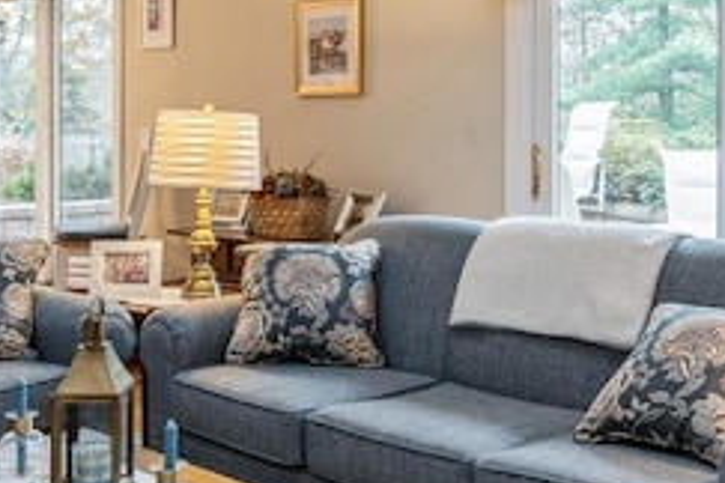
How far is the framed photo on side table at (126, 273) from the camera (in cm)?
441.0
